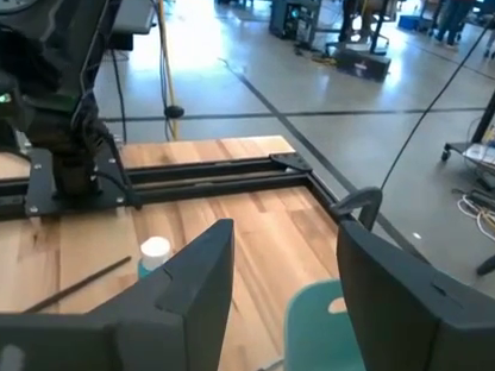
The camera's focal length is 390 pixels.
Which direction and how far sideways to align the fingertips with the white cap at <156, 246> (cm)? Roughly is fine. left 11 cm
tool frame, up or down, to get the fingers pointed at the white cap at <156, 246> down
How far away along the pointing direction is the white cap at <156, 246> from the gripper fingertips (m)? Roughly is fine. about 0.22 m
